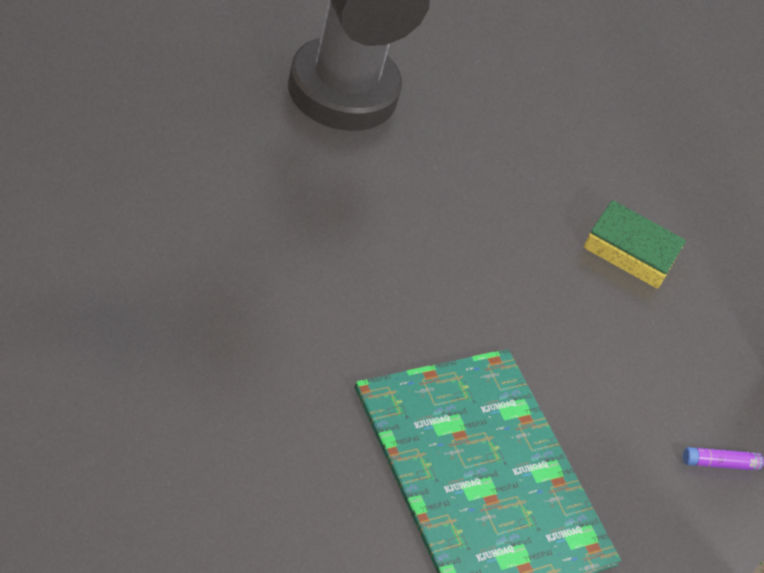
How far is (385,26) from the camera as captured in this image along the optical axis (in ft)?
4.58

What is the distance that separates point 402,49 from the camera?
160.5 centimetres

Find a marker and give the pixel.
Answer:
(723, 458)

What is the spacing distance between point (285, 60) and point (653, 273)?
48.8cm

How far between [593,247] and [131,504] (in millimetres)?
582

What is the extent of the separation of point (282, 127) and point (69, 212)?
266 mm

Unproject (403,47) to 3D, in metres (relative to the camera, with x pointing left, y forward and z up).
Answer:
(-0.026, 1.608, 0.288)

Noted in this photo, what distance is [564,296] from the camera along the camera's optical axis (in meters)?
1.40

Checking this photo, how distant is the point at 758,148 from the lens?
1624mm

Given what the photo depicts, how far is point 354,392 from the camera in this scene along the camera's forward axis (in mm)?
1270

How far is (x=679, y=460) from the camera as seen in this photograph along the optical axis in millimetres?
1298

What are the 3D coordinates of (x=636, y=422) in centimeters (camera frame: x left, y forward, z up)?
(-25.1, 131.7, -13.4)

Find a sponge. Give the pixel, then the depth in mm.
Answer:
(634, 244), 1432 mm

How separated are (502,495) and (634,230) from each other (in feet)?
1.23

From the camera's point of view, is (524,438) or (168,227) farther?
(168,227)

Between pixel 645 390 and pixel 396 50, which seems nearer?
pixel 645 390

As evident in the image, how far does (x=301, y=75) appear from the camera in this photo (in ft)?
4.87

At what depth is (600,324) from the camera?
138.9cm

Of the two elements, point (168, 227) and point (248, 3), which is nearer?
point (168, 227)
